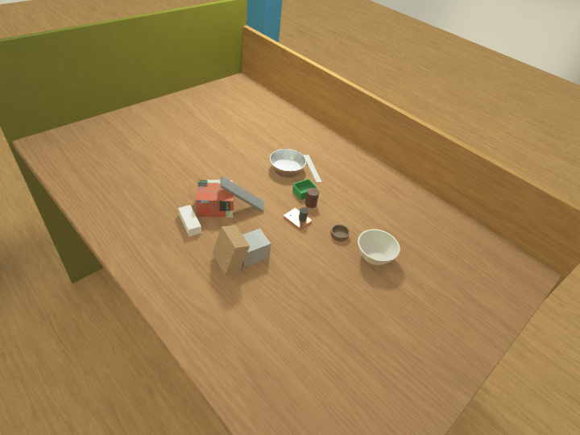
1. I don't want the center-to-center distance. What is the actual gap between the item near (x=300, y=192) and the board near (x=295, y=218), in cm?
5.4
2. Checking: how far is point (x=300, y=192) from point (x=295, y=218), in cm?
10.7
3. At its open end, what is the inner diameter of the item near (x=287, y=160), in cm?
12.3
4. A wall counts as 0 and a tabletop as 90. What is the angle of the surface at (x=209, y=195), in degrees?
90
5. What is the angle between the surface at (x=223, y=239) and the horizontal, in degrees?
72
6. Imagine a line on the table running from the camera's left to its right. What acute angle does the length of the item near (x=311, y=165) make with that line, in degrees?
75
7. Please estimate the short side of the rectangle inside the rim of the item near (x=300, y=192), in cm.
4.8
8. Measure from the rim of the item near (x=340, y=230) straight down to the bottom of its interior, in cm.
1.5
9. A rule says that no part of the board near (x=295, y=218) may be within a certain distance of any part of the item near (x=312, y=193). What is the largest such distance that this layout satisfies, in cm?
4.2
